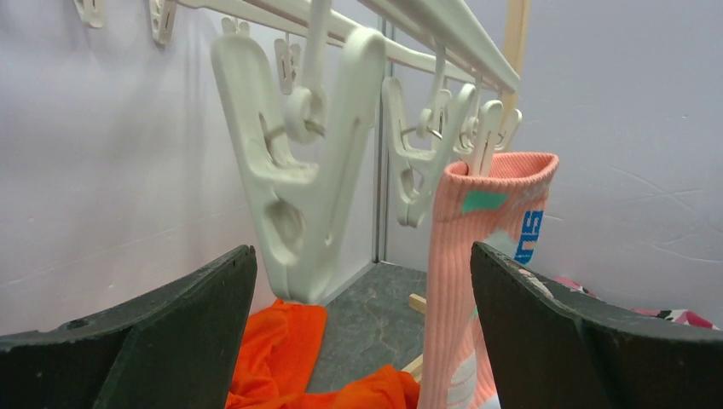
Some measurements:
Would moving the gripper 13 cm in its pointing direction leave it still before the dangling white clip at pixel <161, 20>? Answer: Yes.
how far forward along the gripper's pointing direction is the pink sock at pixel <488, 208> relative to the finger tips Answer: 38 mm.
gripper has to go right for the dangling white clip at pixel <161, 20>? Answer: No.
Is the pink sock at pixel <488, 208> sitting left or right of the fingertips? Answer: Right.
